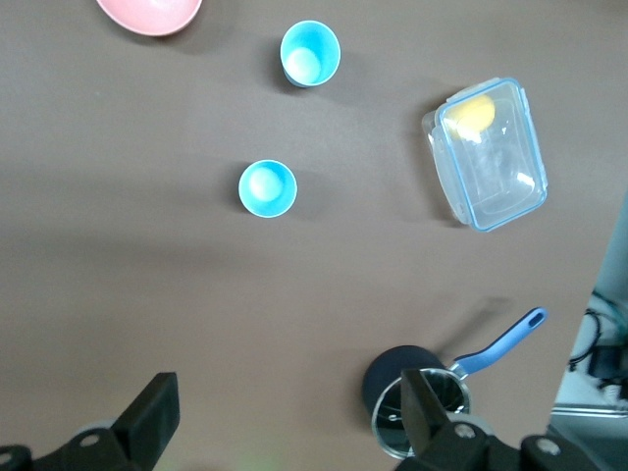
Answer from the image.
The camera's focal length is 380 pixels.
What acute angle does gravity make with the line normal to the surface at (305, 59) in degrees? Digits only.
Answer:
9
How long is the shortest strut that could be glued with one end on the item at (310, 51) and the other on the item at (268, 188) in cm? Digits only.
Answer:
10.2
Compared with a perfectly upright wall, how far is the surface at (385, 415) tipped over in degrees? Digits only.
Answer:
78
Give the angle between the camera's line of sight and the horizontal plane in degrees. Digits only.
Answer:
75
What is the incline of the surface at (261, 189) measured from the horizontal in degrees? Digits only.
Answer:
6
